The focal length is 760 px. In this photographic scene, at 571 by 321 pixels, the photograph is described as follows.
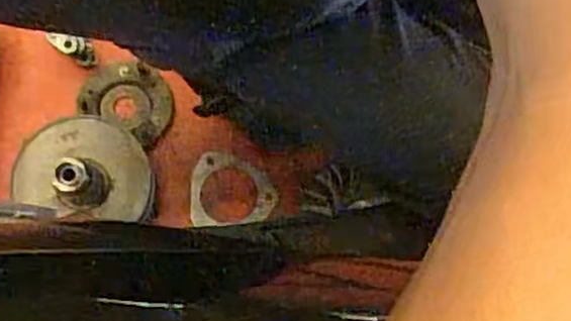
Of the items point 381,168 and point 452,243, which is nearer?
point 452,243

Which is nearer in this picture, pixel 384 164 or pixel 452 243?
pixel 452 243

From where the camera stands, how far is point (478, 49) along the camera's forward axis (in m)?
0.56

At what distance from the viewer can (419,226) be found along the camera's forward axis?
1.984 ft

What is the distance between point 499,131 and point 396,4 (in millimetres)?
422

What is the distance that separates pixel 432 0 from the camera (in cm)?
58.6

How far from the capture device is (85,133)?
876 millimetres

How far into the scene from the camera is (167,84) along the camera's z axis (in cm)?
92.0

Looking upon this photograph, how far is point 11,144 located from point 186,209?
22.6 centimetres

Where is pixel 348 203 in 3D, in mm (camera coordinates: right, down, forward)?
(53, 36, 640)

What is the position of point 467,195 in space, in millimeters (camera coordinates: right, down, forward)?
(49, 9, 202)

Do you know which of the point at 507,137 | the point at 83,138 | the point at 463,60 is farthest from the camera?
the point at 83,138

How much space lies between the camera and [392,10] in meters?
0.61

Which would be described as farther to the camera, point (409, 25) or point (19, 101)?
point (19, 101)

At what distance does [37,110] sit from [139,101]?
0.409ft

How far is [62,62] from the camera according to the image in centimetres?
93.5

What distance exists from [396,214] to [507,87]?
1.379ft

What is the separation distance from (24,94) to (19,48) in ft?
0.18

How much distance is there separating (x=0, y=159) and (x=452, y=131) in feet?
1.84

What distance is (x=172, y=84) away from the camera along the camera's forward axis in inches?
36.27

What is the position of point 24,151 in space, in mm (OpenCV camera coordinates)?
(-299, -10, 867)

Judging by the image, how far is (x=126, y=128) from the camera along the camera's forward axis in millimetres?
890

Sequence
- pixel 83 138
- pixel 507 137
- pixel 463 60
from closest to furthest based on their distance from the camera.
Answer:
pixel 507 137 → pixel 463 60 → pixel 83 138
